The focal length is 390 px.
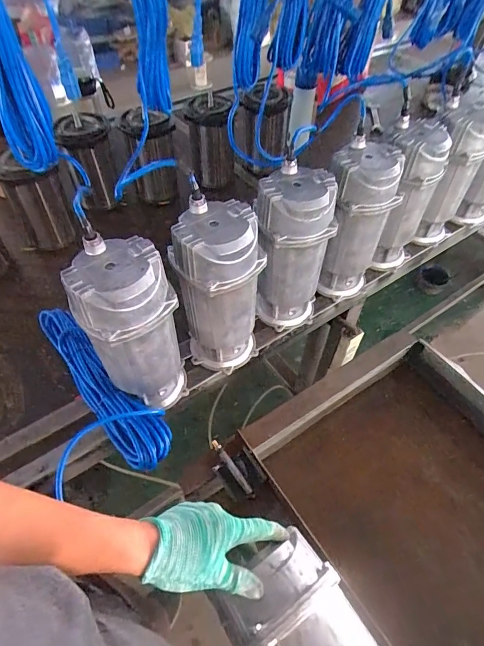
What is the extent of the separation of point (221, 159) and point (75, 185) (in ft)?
1.293

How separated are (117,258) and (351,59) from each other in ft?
2.781

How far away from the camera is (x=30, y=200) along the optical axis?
92.2 centimetres

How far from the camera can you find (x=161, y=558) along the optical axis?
0.390 metres

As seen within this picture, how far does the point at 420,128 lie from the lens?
2.494 feet

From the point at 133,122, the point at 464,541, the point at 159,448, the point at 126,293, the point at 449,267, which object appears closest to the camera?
the point at 126,293

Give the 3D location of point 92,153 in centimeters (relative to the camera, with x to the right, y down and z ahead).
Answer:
(-39.2, -44.3, 102.7)

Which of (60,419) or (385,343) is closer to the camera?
(60,419)

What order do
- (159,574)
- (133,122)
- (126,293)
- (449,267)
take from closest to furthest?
1. (159,574)
2. (126,293)
3. (133,122)
4. (449,267)

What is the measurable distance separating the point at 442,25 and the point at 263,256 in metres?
1.085

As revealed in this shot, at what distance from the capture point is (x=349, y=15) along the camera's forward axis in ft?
2.910

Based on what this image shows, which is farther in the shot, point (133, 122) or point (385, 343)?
point (133, 122)

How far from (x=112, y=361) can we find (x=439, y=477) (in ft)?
2.193

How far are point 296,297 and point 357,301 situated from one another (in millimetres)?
248

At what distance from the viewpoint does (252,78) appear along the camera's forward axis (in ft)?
2.918

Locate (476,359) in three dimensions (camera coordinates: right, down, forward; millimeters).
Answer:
(1067, 166, 1778)

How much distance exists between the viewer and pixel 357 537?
80.6 cm

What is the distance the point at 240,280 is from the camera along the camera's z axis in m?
0.573

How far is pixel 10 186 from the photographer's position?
2.848ft

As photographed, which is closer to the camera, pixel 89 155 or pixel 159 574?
pixel 159 574

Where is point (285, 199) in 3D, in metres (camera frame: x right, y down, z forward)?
(0.066, -0.189, 0.597)

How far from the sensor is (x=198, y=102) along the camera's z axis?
1.091 metres

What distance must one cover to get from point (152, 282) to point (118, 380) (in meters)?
0.195
